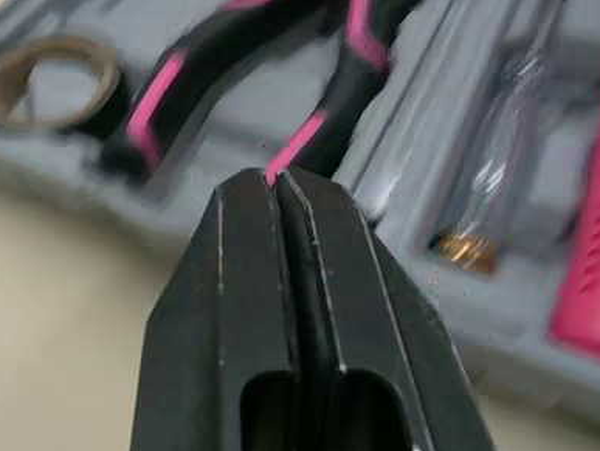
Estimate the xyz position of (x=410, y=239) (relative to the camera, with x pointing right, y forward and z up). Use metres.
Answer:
(0.022, 0.129, -0.003)

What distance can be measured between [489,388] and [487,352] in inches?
0.54

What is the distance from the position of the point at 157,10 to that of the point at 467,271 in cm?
12.5

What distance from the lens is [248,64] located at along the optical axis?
17.4 centimetres

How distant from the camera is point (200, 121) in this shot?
162mm

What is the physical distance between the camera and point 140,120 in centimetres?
14.6

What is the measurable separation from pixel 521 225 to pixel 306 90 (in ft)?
0.218

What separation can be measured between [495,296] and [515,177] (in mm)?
32

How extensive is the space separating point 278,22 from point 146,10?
0.044 meters

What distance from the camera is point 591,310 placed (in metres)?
0.121

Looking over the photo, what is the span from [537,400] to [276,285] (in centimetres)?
8.5

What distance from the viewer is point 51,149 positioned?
147 mm

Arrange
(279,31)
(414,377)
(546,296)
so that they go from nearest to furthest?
(414,377), (546,296), (279,31)

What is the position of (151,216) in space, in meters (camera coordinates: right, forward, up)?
(-0.034, 0.136, 0.002)

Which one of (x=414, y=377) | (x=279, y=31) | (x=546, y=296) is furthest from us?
(x=279, y=31)

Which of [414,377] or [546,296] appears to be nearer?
[414,377]

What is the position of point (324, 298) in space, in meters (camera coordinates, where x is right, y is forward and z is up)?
(0.002, 0.064, -0.007)

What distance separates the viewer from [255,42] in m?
0.175

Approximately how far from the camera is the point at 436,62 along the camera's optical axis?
0.525ft

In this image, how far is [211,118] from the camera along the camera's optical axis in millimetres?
163

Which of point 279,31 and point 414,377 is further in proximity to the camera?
point 279,31

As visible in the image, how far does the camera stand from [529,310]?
0.415 feet
